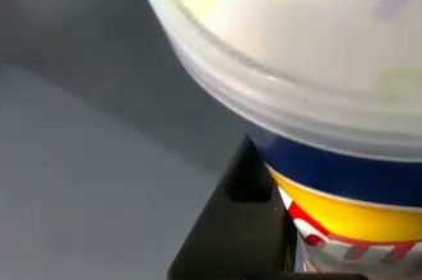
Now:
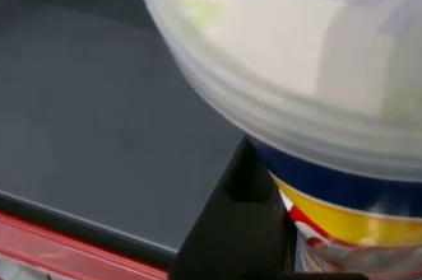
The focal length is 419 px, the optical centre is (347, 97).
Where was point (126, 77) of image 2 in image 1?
[66, 167]
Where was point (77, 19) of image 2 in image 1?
[39, 89]
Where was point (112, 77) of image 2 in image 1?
[52, 164]
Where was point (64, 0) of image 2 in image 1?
[34, 65]
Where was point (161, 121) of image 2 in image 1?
[83, 229]
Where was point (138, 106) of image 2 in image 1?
[66, 205]
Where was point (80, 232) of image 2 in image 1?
out of view
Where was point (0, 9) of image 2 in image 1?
out of view
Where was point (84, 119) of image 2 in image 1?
[8, 211]
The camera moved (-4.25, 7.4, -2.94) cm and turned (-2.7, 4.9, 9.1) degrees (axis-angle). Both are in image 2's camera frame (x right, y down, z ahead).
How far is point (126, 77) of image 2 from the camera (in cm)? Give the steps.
In image 1: (66, 167)
Lens distortion: small
Corrected for the turn = (66, 167) rotated by (2.7, -4.9, -9.1) degrees = (28, 199)
Parallax in y = 199 - 77 = 122 px
Pixels from centre = 199 - 97 = 102 px
Depth = (focal length * move down - pixels from centre * move ahead) / parallax = (419 * 7.4 - 102 * (-2.94)) / 122 = (3100.6 - (-299.88)) / 122 = 3400.48 / 122 = 27.9 cm
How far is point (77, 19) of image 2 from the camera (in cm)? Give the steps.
In image 1: (39, 89)
Lens distortion: small
Corrected for the turn = (39, 89) rotated by (2.7, -4.9, -9.1) degrees = (-18, 123)
Parallax in y = 123 - 19 = 104 px
Pixels from centre = 123 - 97 = 26 px
Depth = (focal length * move down - pixels from centre * move ahead) / parallax = (419 * 7.4 - 26 * (-2.94)) / 104 = (3100.6 - (-76.44)) / 104 = 3177.04 / 104 = 30.5 cm
